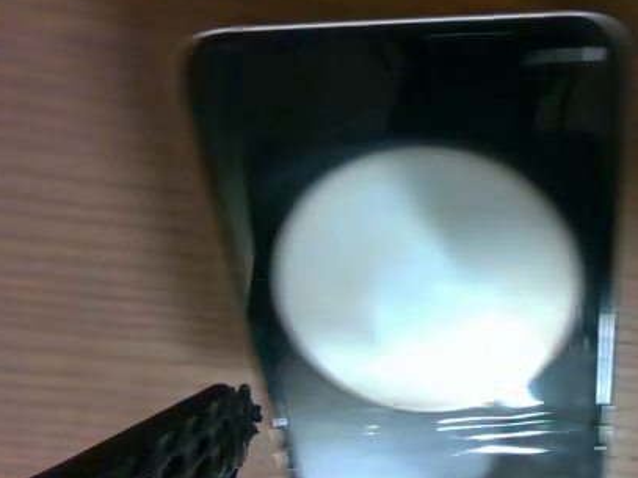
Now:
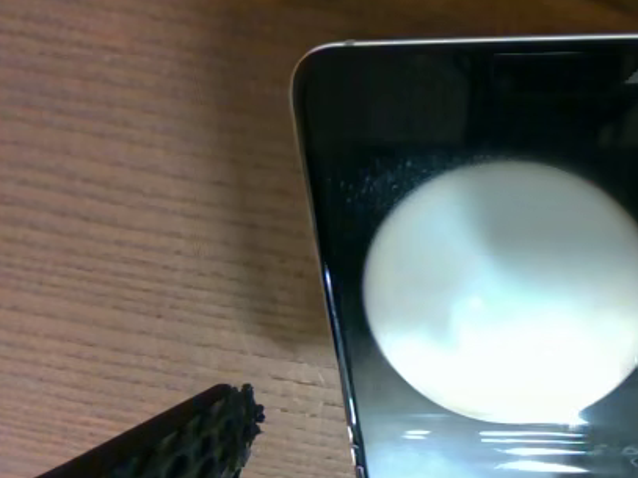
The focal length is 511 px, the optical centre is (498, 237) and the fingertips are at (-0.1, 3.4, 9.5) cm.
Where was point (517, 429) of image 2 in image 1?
[448, 416]
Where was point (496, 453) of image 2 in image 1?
[429, 442]
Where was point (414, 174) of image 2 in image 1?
[319, 164]
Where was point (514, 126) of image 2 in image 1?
[421, 111]
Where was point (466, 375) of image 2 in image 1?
[392, 367]
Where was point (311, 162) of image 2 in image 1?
[207, 155]
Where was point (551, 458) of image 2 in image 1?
[484, 442]
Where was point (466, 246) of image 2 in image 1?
[380, 237]
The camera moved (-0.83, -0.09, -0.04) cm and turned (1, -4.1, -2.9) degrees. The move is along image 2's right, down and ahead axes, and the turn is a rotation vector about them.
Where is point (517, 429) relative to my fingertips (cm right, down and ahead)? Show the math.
Same point in image 1: (448, 416)
Lens distortion: small
Corrected for the turn = (448, 416) rotated by (-1, 4.1, 2.9) degrees = (475, 423)
Disparity in x = 475 - 517 = -42 px
Pixels from centre = 475 - 498 = -23 px
Depth = (focal length * move right - pixels from centre * move ahead) / disparity = (511 * (-0.83) - (-23) * (-0.04)) / (-42) = (-424.13 - 0.92) / (-42) = -425.05 / (-42) = 10.1 cm
Right of the camera = (x - centre x) * depth / focal length = (517 - 498) * 10.1 / 511 = 0.4 cm
Down from the camera = (y - centre y) * depth / focal length = (429 - 237) * 10.1 / 511 = 3.8 cm
From the fingertips = (right, down, depth) - fingertips = (0.4, 3.8, 10.1) - (-0.1, 3.4, 9.5) = (0.5, 0.4, 0.6) cm
Between the fingers? yes
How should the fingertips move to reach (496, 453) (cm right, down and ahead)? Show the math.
Same point in image 1: (429, 442)
Lens distortion: small
Corrected for the turn = (429, 442) rotated by (-1, 4.1, 2.9) degrees = (455, 448)
Disparity in x = 455 - 496 = -41 px
Pixels from centre = 455 - 498 = -43 px
Depth = (focal length * move right - pixels from centre * move ahead) / disparity = (511 * (-0.83) - (-43) * (-0.04)) / (-41) = (-424.13 - 1.72) / (-41) = -425.85 / (-41) = 10.4 cm
Right of the camera = (x - centre x) * depth / focal length = (496 - 498) * 10.4 / 511 = 0.0 cm
Down from the camera = (y - centre y) * depth / focal length = (453 - 237) * 10.4 / 511 = 4.4 cm
From the fingertips = (right, down, depth) - fingertips = (0.0, 4.4, 10.4) - (-0.1, 3.4, 9.5) = (0.1, 1.0, 0.9) cm
Between the fingers? maybe
